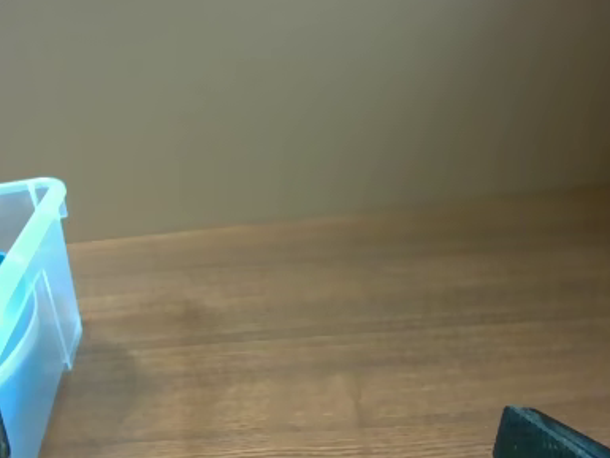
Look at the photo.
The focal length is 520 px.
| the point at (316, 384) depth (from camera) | 37.0 cm |
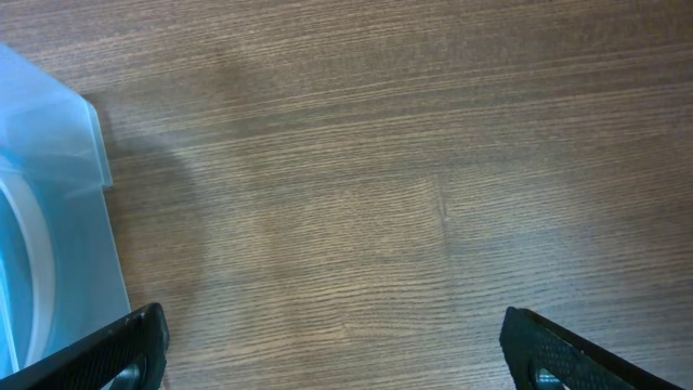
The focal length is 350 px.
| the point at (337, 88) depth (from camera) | 25.1 cm |
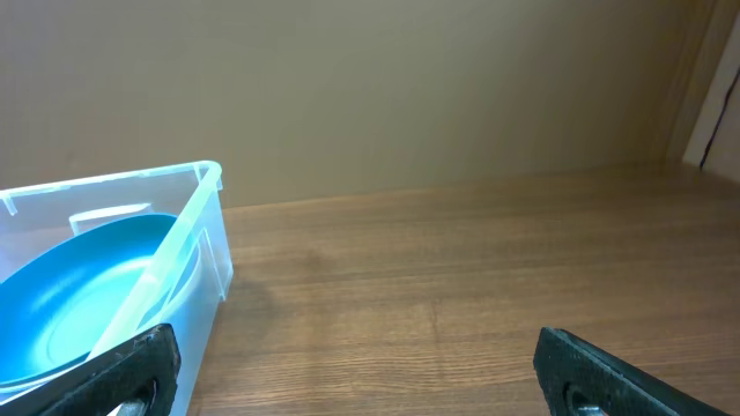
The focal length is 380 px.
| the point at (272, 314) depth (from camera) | 38.7 cm |
